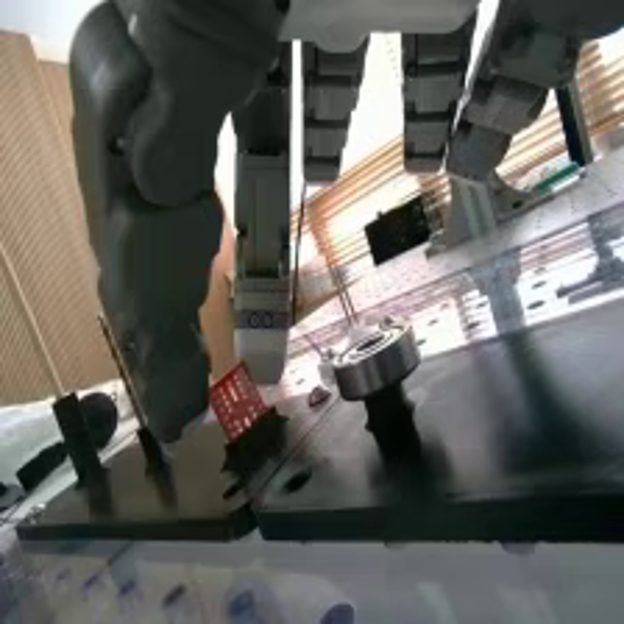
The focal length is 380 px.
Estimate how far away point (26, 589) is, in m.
0.15
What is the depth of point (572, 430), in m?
0.07
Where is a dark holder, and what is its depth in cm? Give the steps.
Position in the image: (243, 455)
Edge pixels: (228, 469), (284, 419)
Span in pixels = √((284 - 228)² + (469 - 419)²) = 75 px
Actual span ≈ 2.6 cm
Depth = focal length × actual span / span in pixels = 380 × 2.6 / 75 = 13.2 cm
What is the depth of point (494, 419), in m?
0.08
